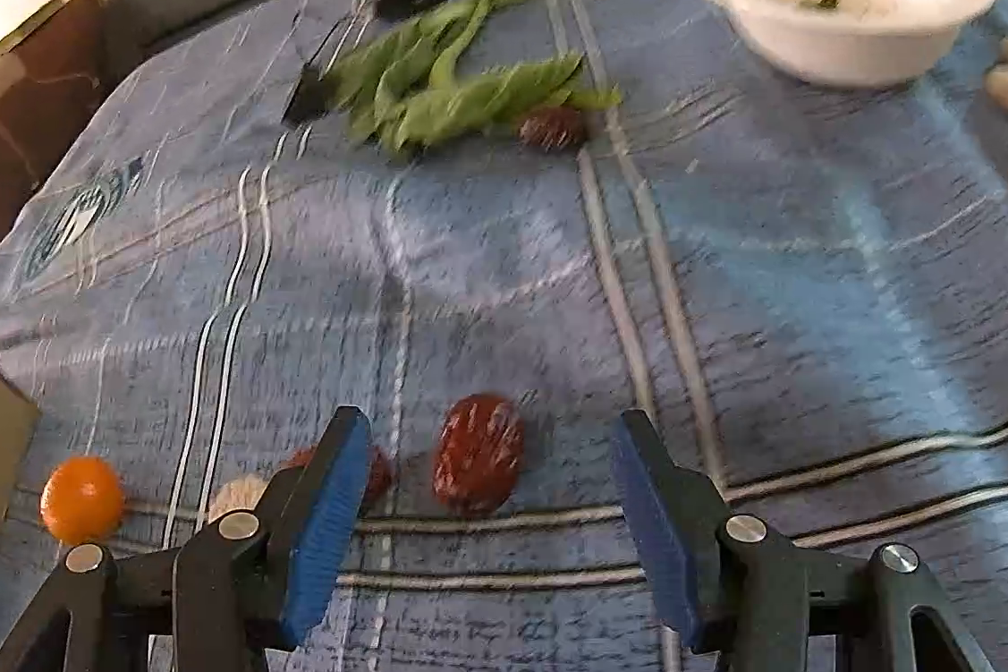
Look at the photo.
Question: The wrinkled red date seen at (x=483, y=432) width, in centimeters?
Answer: About 2.1 cm.

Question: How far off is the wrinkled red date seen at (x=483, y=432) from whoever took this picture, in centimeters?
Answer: About 13.4 cm.

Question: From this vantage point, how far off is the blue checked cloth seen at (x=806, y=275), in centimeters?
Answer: About 13.2 cm.

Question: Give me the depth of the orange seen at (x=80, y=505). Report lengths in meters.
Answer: About 0.141 m.

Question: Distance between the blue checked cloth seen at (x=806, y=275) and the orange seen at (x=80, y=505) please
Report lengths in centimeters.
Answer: About 24.3 cm.

